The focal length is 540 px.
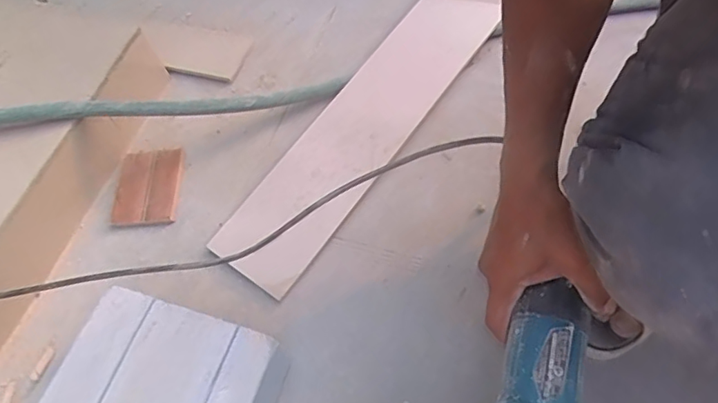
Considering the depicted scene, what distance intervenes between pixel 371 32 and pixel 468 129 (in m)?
0.300

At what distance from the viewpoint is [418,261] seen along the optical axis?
0.611 metres

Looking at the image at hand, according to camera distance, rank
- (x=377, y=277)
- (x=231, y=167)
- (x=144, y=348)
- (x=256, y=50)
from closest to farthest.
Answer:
1. (x=144, y=348)
2. (x=377, y=277)
3. (x=231, y=167)
4. (x=256, y=50)

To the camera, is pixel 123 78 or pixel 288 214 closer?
pixel 288 214

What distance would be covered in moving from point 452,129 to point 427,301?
0.812 feet

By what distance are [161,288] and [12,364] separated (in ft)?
0.601

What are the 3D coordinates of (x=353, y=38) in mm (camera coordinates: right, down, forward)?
(-9, -276, 910)

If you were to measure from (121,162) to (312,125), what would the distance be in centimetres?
25.0

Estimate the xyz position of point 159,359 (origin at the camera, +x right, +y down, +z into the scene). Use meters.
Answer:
(-0.188, 0.149, 0.507)

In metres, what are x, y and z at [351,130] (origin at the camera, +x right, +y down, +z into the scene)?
(-0.009, -0.092, 0.692)

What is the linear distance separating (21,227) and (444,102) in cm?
52.5

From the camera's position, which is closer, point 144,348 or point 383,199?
point 144,348

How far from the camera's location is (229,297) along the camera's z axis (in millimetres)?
599

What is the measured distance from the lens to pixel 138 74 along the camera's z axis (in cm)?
73.8

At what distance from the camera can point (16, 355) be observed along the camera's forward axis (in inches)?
23.45

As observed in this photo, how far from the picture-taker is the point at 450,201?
0.642 m

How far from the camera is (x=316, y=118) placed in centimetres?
70.2

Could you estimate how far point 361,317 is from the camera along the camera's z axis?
58.3cm

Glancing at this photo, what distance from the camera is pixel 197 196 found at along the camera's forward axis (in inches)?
25.98

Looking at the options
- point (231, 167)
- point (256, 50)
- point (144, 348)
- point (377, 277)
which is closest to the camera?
point (144, 348)

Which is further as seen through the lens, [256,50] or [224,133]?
[256,50]

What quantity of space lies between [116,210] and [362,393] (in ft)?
1.259

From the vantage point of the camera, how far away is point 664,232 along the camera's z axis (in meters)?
0.224
